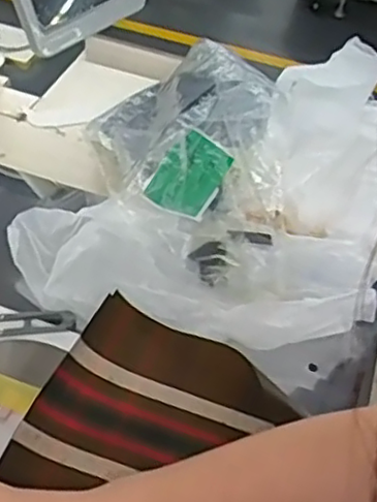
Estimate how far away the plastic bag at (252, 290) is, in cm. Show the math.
Endpoints: (7, 241), (375, 301)
Actual size ≈ 33.4 cm
Apparent size = √((375 − 7)² + (301 − 241)²) = 373 px
Focal length ≈ 690 px
Depth = focal length × actual size / apparent size = 690 × 33.4 / 373 = 61.8 cm
